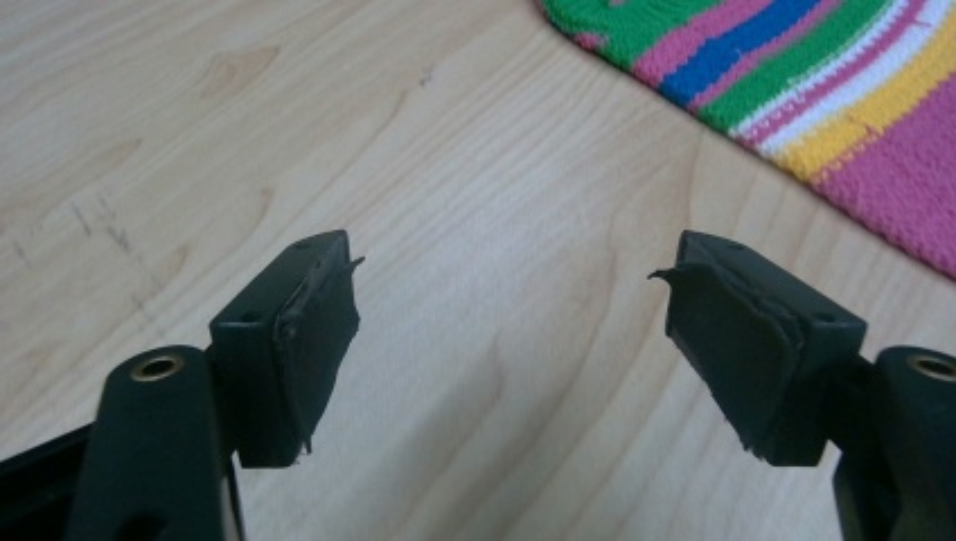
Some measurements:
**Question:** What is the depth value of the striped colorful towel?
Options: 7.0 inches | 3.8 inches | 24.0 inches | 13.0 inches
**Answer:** 7.0 inches

